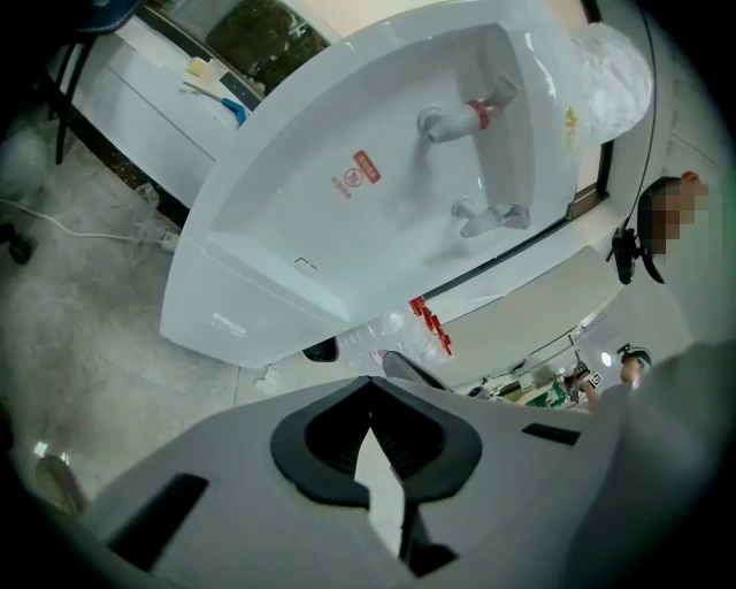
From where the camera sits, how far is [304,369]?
0.576 metres

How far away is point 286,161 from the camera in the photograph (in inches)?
4.84

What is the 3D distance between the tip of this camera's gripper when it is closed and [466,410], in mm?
59

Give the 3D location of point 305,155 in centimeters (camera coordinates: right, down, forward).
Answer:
(-5.6, -12.1, 12.6)

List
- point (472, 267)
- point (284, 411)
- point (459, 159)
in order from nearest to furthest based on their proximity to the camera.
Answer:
point (284, 411)
point (459, 159)
point (472, 267)

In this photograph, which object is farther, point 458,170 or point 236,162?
point 458,170

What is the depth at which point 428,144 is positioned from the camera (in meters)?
0.133

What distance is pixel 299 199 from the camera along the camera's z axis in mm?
160

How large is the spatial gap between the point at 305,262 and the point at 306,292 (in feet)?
0.138

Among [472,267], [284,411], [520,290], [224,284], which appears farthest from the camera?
[520,290]

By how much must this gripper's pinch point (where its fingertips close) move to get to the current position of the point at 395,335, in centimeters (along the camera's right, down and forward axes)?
(9.2, 11.1, 51.8)

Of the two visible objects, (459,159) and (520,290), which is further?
(520,290)

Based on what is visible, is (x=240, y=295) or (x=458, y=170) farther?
(x=240, y=295)

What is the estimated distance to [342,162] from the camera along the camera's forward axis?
0.457 feet

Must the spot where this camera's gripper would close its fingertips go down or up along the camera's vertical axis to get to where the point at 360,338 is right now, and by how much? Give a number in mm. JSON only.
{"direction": "down", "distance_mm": 123}

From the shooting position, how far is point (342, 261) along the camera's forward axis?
0.233 metres

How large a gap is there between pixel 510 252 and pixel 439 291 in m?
0.625

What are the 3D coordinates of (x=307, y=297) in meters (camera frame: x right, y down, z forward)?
(-0.084, 0.009, 0.235)

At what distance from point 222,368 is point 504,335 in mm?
1320

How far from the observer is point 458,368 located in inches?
37.94

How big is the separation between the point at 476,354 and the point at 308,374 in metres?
0.954

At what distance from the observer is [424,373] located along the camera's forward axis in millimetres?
215

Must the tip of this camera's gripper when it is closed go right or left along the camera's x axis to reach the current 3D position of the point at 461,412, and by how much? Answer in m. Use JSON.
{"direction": "right", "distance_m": 0.033}

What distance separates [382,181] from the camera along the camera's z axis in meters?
0.159

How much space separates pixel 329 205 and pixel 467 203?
0.164 m

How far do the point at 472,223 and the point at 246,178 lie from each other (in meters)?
0.224

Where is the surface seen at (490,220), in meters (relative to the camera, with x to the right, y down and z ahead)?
(0.130, -0.076, 0.155)
